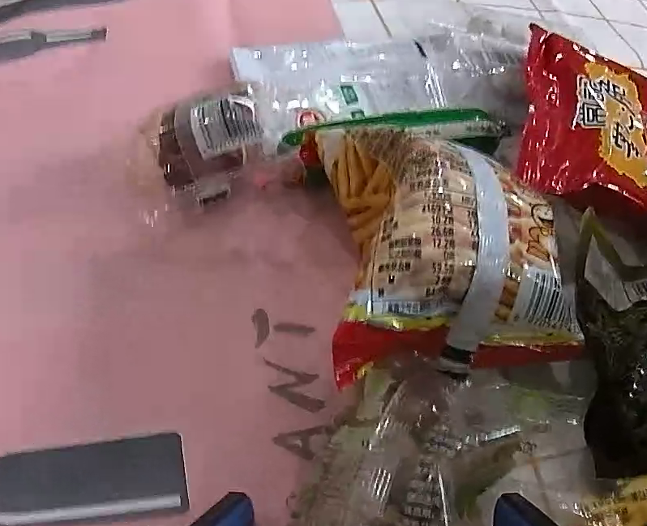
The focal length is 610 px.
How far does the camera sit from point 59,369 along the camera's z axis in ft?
0.573

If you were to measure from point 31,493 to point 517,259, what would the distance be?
0.153m

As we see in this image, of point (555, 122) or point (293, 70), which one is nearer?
point (555, 122)

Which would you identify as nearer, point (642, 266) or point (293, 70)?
point (642, 266)

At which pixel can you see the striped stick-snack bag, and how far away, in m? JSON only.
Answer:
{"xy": [452, 244], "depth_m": 0.152}

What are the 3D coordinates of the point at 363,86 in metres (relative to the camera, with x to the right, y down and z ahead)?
(0.015, -0.072, 0.238)

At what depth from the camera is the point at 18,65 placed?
0.255 metres

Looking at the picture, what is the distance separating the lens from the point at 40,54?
0.259m

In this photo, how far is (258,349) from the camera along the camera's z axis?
0.601 feet

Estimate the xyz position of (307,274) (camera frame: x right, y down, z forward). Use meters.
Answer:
(-0.005, 0.004, 0.199)

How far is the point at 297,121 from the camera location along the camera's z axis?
22.9 cm

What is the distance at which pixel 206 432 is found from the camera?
0.550 ft

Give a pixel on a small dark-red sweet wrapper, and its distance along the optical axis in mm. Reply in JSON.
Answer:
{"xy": [202, 138], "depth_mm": 182}

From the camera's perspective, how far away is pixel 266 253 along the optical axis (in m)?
0.203

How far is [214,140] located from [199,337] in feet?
0.199

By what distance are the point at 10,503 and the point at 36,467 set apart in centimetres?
1.4

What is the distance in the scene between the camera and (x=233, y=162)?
18.4cm

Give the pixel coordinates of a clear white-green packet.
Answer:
(338, 81)

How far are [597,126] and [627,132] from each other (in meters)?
0.017
